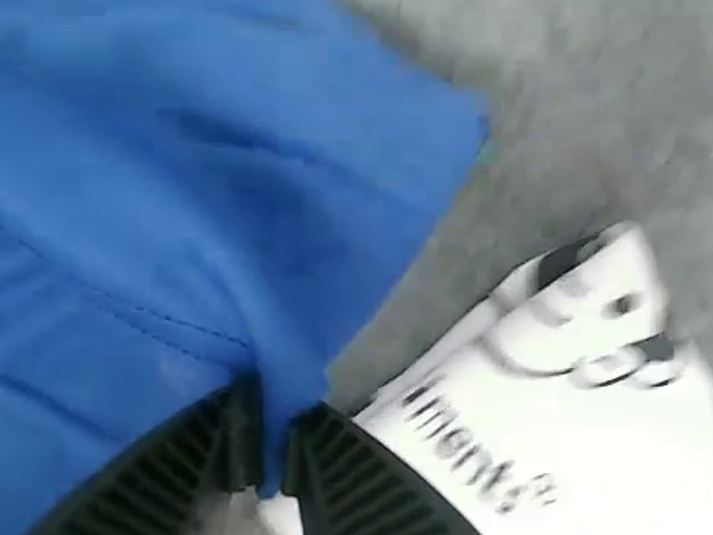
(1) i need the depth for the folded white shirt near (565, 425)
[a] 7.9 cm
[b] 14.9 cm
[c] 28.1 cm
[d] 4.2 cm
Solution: c
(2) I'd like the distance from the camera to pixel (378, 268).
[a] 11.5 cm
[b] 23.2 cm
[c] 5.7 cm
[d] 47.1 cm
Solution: b
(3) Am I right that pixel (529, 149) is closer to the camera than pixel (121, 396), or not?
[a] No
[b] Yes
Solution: a
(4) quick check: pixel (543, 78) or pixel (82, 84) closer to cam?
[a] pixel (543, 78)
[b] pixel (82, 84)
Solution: b
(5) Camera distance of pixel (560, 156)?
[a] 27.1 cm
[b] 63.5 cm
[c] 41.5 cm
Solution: a
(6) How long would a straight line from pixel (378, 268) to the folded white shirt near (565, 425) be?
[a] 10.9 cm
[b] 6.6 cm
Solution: a
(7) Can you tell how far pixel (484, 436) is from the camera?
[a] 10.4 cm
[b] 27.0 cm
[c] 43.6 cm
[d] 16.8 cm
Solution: b
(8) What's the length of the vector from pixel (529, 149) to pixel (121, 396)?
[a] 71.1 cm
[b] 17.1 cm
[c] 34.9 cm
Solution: b
